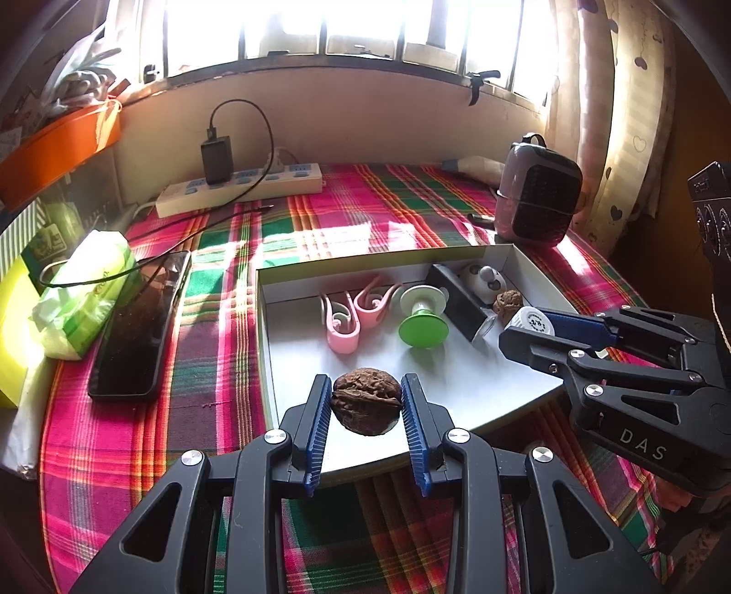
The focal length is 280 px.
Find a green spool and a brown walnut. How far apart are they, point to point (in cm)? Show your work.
Green spool: pixel (422, 320), depth ≈ 17.9 cm
Brown walnut: pixel (365, 402), depth ≈ 10.5 cm
Gap across the image ≈ 4.7 cm
Depth gap = 17.9 - 10.5 = 7.4 cm
Distance = √(gap across the image² + depth gap²) = √(4.7² + 7.4²) = 8.8 cm
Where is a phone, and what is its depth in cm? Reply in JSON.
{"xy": [141, 324], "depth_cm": 17.8}
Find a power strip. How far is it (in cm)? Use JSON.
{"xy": [241, 187], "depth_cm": 33.6}
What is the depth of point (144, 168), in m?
0.34
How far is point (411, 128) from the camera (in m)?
0.46
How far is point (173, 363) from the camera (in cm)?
16.9
